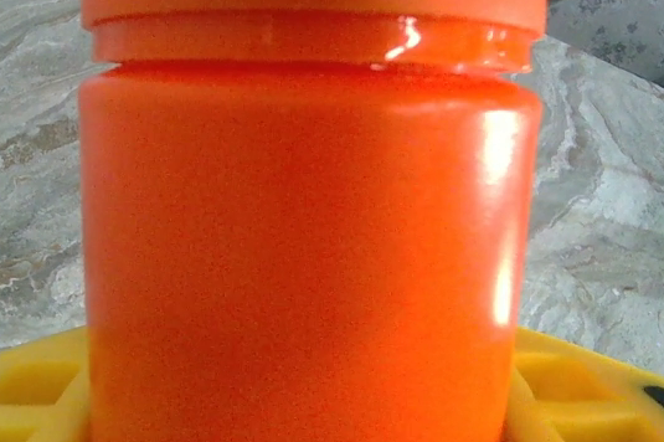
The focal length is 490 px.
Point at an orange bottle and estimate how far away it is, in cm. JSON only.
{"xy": [308, 139], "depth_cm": 4.5}
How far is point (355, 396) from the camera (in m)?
0.050
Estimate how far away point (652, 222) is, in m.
0.432
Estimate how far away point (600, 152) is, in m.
0.477
